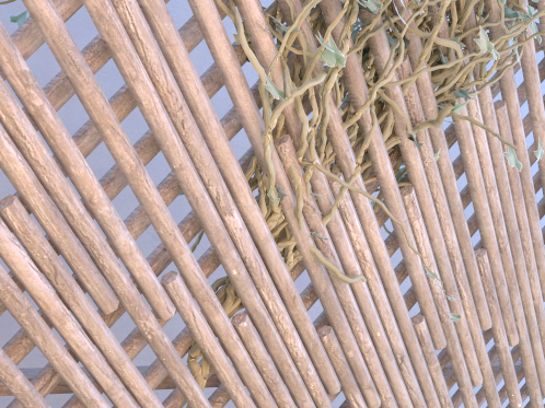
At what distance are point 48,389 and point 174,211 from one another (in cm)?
181

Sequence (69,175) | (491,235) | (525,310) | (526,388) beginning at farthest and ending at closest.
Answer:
(526,388)
(525,310)
(491,235)
(69,175)

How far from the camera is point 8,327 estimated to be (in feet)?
9.65

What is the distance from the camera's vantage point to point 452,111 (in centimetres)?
198

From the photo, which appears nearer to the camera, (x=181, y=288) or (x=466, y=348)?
(x=181, y=288)

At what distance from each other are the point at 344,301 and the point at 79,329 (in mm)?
628

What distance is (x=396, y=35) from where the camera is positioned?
180cm

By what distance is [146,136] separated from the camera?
160 cm

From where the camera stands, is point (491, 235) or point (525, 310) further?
point (525, 310)

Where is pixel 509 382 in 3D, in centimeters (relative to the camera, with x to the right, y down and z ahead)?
(63, 45, 242)

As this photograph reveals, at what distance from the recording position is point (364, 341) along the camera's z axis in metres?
1.95

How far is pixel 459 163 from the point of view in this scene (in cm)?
218

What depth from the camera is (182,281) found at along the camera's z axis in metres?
1.59

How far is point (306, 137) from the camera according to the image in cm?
174

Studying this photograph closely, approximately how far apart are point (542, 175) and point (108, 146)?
1.23 meters

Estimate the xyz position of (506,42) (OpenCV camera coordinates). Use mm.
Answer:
(441, -279, 1961)

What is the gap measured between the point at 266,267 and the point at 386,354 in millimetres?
425

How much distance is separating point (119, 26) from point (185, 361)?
2073 millimetres

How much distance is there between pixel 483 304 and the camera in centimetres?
224

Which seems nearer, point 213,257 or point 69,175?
point 69,175

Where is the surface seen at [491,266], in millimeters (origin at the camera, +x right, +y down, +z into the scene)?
(520, 143, 2254)

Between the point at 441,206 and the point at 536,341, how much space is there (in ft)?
2.07

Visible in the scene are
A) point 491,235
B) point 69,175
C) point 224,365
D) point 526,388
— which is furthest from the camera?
point 526,388
